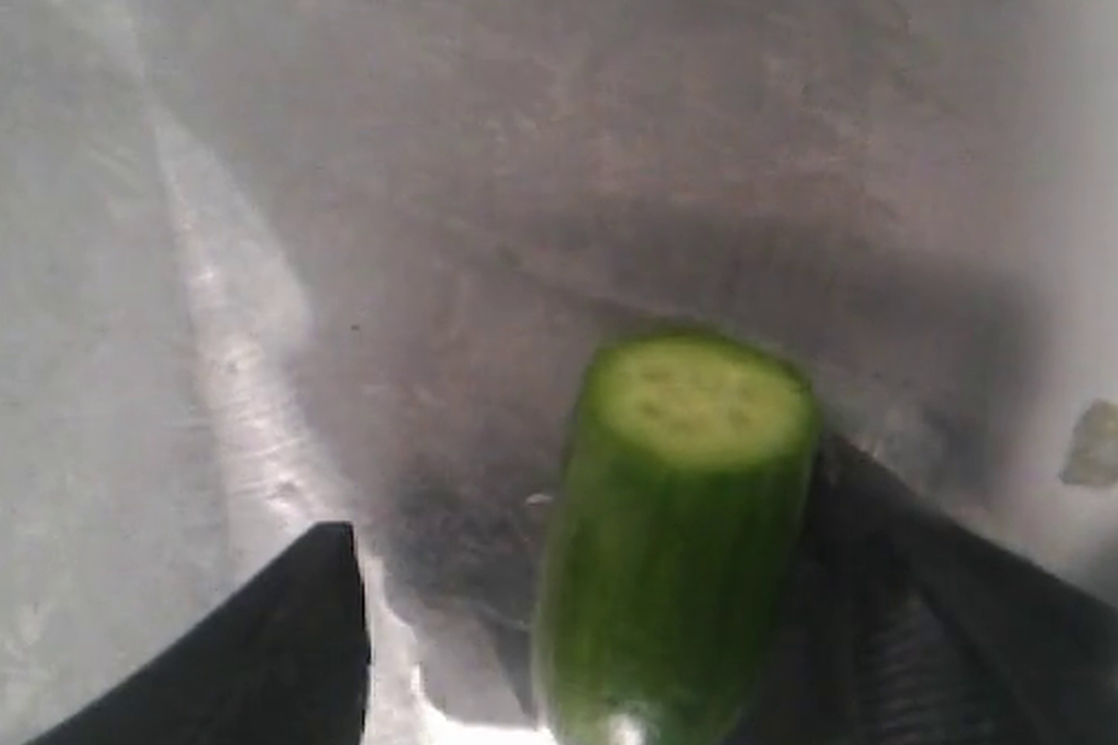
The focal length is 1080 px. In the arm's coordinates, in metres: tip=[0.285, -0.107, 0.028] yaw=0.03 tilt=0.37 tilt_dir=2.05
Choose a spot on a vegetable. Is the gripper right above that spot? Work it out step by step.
Vegetable: pixel (675, 537)
Where the gripper would land: (616, 601)
Offset right in the picture ≈ 0.008 m
Offset up in the picture ≈ 0.011 m
Picture right, in the arm's axes = (cos(yaw), sin(yaw)) = (cos(0.03), sin(0.03)) = (1.000, 0.030)
Picture up, in the arm's axes = (-sin(yaw), cos(yaw)) = (-0.030, 1.000)
Move = offset right × picture right + offset up × picture up = 0.008 × (1.000, 0.030) + 0.011 × (-0.030, 1.000) = (0.008, 0.011) m
Goal = tip + move = (0.285, -0.107) + (0.008, 0.011) = (0.293, -0.096) m
Length of the move = √(0.008² + 0.011²) = 0.014 m
Lined up (within 0.02 m)? 0.014 < 0.02, so yes
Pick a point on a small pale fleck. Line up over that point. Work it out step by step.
Small pale fleck: pixel (1099, 445)
Where the gripper would land: (616, 601)
Offset right in the picture ≈ 0.051 m
Offset up in the picture ≈ 0.017 m
Picture right, in the arm's axes = (cos(yaw), sin(yaw)) = (cos(0.03), sin(0.03)) = (1.000, 0.030)
Picture up, in the arm's axes = (-sin(yaw), cos(yaw)) = (-0.030, 1.000)
Move = offset right × picture right + offset up × picture up = 0.051 × (1.000, 0.030) + 0.017 × (-0.030, 1.000) = (0.050, 0.019) m
Goal = tip + move = (0.285, -0.107) + (0.050, 0.019) = (0.335, -0.088) m
Length of the move = √(0.050² + 0.019²) = 0.053 m
Lined up before moving (within 0.02 m)? 0.053 ≥ 0.02, so no
